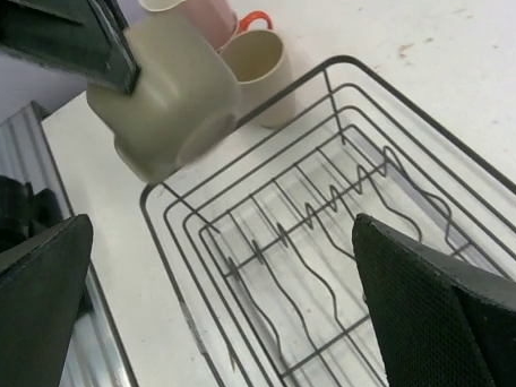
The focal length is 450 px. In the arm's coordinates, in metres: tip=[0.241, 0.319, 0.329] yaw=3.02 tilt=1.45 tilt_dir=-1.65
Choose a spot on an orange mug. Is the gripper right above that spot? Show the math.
Orange mug: at (249, 22)
Going straight down, the gripper lands at: (341, 357)
Gap right in the picture ≈ -0.046 m
Gap up in the picture ≈ 0.362 m
Picture right, in the arm's axes = (cos(yaw), sin(yaw)) = (cos(3.02), sin(3.02)) = (-0.993, 0.121)
Picture up, in the arm's axes = (-sin(yaw), cos(yaw)) = (-0.121, -0.993)
Move = gap right × picture right + gap up × picture up = -0.046 × (-0.993, 0.121) + 0.362 × (-0.121, -0.993) = (0.002, -0.365) m
Target = tip + move = (0.241, 0.319) + (0.002, -0.365) = (0.243, -0.046) m
Distance to move = √(0.002² + (-0.365)²) = 0.365 m
Lined up (within 0.02 m)? 0.365 ≥ 0.02, so no
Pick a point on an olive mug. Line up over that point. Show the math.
Olive mug: at (173, 103)
Going straight down, the gripper lands at: (341, 357)
Gap right in the picture ≈ -0.023 m
Gap up in the picture ≈ 0.060 m
Picture right, in the arm's axes = (cos(yaw), sin(yaw)) = (cos(3.02), sin(3.02)) = (-0.993, 0.121)
Picture up, in the arm's axes = (-sin(yaw), cos(yaw)) = (-0.121, -0.993)
Move = gap right × picture right + gap up × picture up = -0.023 × (-0.993, 0.121) + 0.060 × (-0.121, -0.993) = (0.016, -0.062) m
Target = tip + move = (0.241, 0.319) + (0.016, -0.062) = (0.257, 0.257) m
Distance to move = √(0.016² + (-0.062)²) = 0.064 m
Lined up already (within 0.02 m)? 0.064 ≥ 0.02, so no
